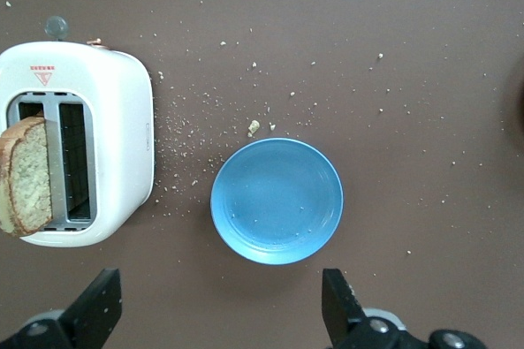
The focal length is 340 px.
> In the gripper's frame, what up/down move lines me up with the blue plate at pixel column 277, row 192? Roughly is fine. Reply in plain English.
The up/down move of the end effector in its own frame that lines it up with the blue plate at pixel column 277, row 192 is 4 cm down.
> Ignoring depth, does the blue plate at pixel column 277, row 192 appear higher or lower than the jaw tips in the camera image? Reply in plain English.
The blue plate at pixel column 277, row 192 is higher in the camera image.
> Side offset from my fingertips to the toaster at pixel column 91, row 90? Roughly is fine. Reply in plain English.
For the toaster: 14 cm to the left.
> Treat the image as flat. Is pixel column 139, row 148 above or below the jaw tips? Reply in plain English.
In the image, pixel column 139, row 148 is above the jaw tips.
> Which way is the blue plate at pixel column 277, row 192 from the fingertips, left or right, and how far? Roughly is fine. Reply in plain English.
Roughly 6 cm to the right for the blue plate.
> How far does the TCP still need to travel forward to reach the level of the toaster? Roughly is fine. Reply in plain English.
Still 19 cm.
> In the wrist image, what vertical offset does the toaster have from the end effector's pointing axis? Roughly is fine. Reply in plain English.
Offset is 10 cm up.
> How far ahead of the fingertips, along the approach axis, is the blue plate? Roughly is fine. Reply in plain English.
36 cm forward.
